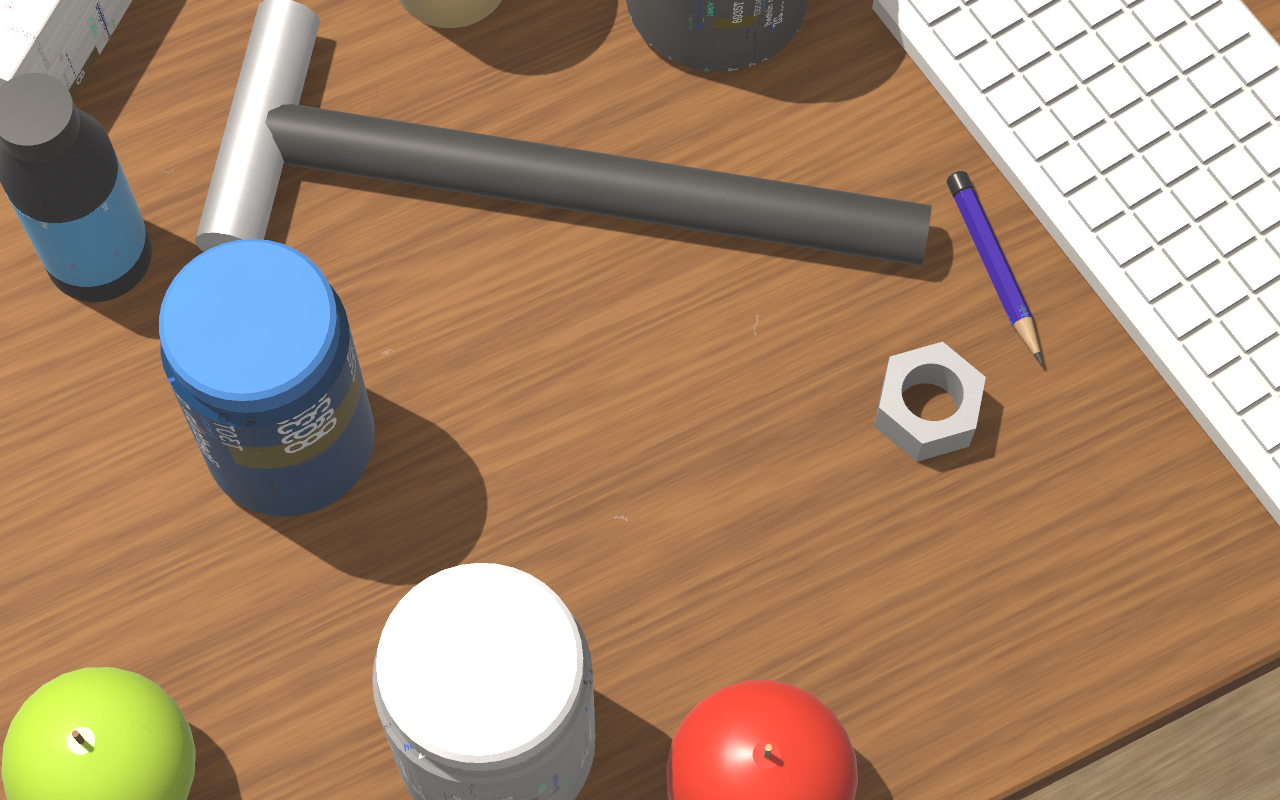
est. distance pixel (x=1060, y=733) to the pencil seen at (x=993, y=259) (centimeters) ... 19.5
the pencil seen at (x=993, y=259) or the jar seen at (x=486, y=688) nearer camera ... jar
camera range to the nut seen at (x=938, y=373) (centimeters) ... 95.5
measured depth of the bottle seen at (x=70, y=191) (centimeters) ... 89.4
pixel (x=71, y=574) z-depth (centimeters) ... 93.3
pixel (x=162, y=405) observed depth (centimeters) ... 96.0
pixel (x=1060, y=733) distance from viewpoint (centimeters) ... 91.2
